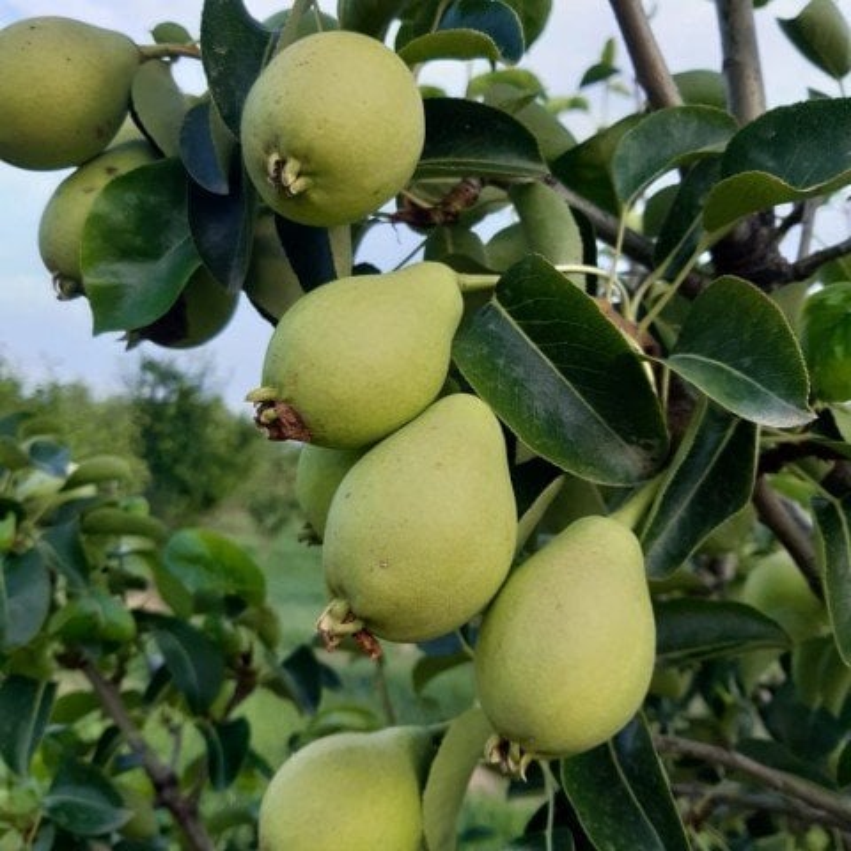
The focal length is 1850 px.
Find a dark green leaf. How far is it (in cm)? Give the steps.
Pixel: (562, 376)
Endpoints: (495, 291), (648, 476)
Span in pixels = sqrt((648 - 495)^2 + (476 - 291)^2) = 240 px
Physical span: about 6.7 cm
Distance = focal length * physical span / span in pixels = 1850 * 6.7 / 240 = 51.6 cm
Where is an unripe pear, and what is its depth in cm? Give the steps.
Pixel: (421, 529)
Endpoints: (362, 644), (484, 403)
Span in pixels = sqrt((484 - 362)^2 + (644 - 403)^2) = 270 px
Physical span: about 6.9 cm
Distance = focal length * physical span / span in pixels = 1850 * 6.9 / 270 = 47.3 cm
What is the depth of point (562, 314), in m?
0.52
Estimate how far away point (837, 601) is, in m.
0.57
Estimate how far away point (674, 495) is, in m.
0.54
